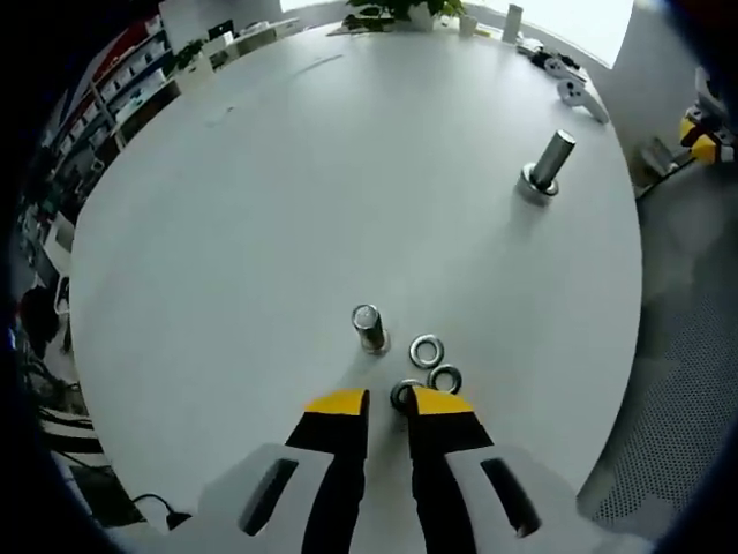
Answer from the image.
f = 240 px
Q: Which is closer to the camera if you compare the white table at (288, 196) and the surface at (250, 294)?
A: surface at (250, 294)
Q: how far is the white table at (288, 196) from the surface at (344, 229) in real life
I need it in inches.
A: 2.4
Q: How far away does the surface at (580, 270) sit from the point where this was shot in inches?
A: 6.0
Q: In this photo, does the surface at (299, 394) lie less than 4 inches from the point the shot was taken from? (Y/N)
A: N
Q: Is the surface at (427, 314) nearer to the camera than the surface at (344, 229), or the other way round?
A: surface at (427, 314)
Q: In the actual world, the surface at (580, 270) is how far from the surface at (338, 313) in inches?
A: 7.5
